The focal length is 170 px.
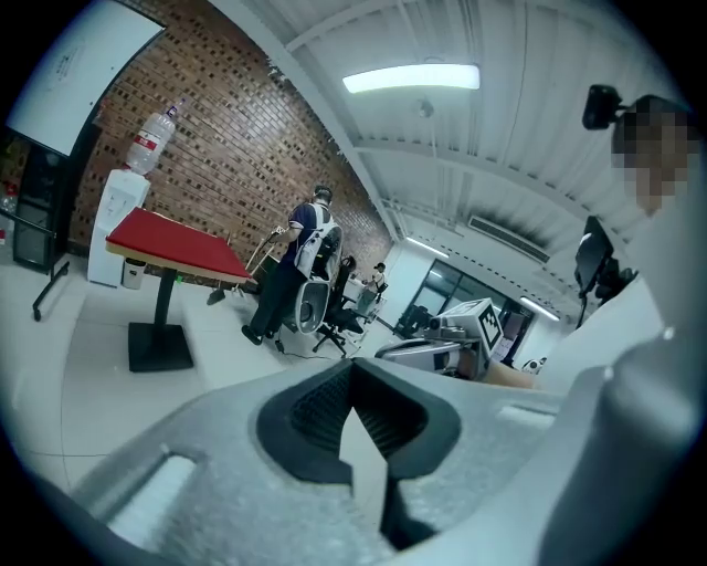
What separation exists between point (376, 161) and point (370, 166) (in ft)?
0.480

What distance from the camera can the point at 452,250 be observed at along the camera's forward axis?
165.71 inches

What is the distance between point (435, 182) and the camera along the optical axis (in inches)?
94.58

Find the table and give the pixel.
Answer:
(177, 245)

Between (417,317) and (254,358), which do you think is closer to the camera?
(254,358)

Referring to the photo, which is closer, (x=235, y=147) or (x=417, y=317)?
(x=235, y=147)

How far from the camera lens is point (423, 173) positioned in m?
2.357

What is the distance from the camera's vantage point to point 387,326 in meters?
4.700

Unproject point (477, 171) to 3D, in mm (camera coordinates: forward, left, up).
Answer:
(1498, -1451, 1268)

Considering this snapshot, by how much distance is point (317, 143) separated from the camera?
1.826 metres

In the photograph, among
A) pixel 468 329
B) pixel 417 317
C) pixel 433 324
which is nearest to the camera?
pixel 468 329

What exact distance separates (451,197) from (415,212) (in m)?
0.905

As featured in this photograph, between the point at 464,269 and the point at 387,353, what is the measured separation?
195.96 inches

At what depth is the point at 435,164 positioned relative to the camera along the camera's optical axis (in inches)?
80.09

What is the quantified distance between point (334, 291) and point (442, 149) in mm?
2226

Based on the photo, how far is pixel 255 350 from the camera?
4.280 ft

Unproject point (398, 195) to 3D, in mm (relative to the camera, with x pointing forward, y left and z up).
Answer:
(3387, -969, 1862)

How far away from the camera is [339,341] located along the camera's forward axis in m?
2.318
